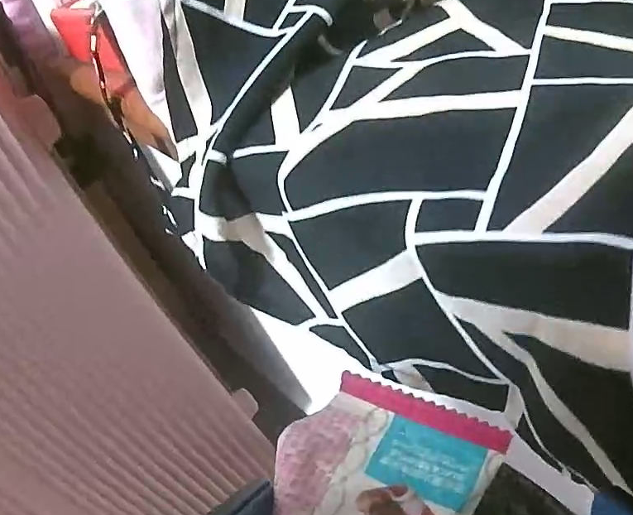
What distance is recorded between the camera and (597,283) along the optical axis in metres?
0.142

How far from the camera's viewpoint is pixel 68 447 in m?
0.613

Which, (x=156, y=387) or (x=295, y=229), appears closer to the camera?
(x=295, y=229)

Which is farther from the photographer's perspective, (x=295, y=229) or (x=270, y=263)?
(x=270, y=263)

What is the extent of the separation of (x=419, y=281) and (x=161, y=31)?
17.3 cm

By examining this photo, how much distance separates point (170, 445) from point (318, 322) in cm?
49.8

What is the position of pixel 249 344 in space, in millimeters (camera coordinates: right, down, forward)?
(-94, 117, 845)

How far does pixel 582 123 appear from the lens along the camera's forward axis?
7.51 inches

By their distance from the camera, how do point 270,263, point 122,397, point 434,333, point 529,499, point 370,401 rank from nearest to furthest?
point 370,401 < point 434,333 < point 270,263 < point 529,499 < point 122,397

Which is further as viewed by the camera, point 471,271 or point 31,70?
point 31,70

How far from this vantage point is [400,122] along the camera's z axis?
0.734 ft

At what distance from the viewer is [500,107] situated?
21.2 cm

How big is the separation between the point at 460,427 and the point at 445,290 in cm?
4.6

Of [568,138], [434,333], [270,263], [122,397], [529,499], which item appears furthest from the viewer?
[122,397]

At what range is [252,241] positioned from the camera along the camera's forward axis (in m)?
0.267

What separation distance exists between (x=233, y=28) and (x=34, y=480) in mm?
539

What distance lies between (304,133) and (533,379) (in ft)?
0.421

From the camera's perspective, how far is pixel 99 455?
0.641 m

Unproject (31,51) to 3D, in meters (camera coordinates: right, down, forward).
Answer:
(-0.302, -0.218, 0.571)

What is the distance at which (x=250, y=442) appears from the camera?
0.779 m

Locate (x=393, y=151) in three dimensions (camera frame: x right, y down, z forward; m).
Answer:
(0.026, -0.037, 0.211)

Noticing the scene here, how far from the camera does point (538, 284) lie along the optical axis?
6.00 inches

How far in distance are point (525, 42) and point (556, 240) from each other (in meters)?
0.125
